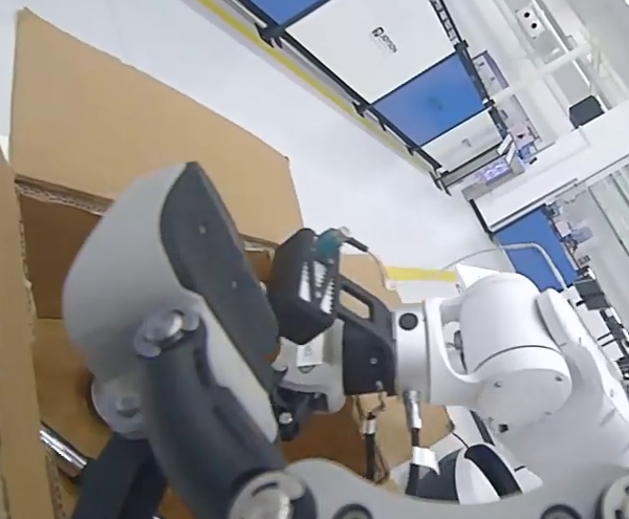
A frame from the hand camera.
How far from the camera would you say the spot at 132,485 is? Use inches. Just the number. 3.7
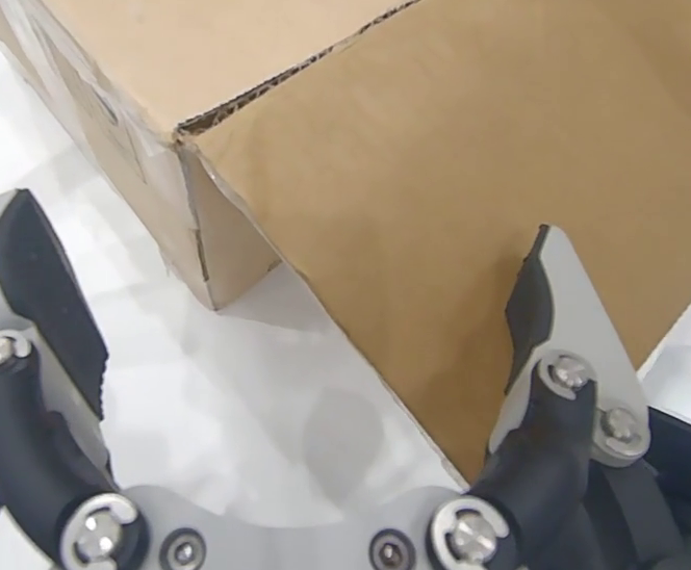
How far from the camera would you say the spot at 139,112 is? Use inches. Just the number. 4.8
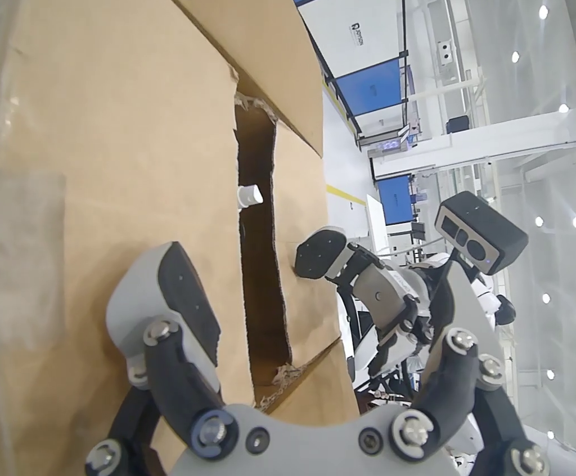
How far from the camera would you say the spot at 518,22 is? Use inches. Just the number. 169.8
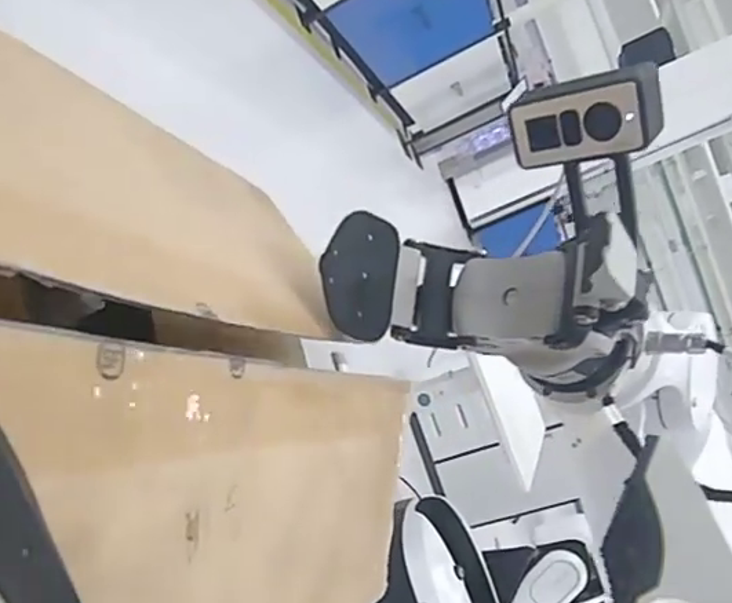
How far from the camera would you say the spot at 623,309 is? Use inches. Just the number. 12.1
